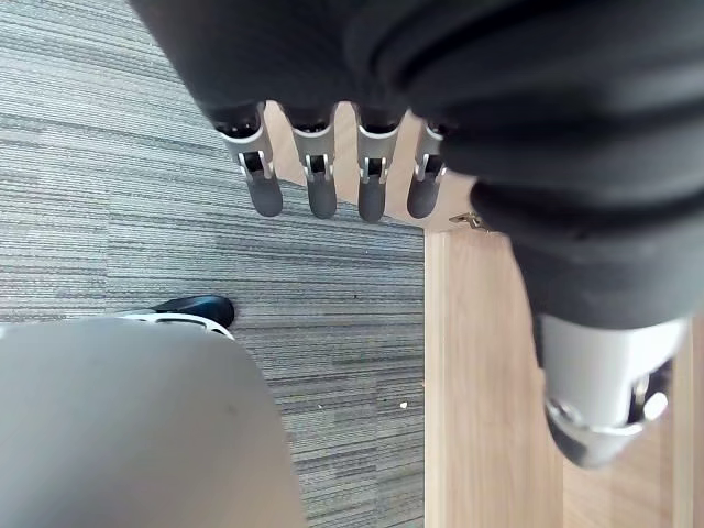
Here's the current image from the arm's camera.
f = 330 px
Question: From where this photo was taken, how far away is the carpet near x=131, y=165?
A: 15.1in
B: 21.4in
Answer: B

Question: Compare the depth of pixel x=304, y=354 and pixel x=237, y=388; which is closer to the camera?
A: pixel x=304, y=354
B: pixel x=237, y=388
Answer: B

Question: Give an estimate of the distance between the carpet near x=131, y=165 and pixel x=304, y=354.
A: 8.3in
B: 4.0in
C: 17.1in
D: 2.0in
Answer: C

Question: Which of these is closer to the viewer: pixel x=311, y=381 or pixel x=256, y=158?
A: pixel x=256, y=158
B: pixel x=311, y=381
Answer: A

